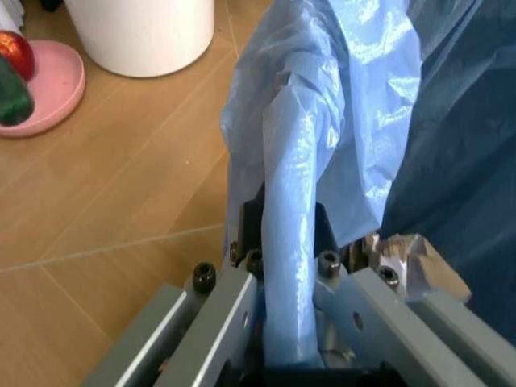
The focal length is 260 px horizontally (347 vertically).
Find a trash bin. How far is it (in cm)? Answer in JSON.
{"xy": [137, 38], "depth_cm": 54.5}
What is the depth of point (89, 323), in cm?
38.7
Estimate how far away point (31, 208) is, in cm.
45.3
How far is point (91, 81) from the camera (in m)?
0.592
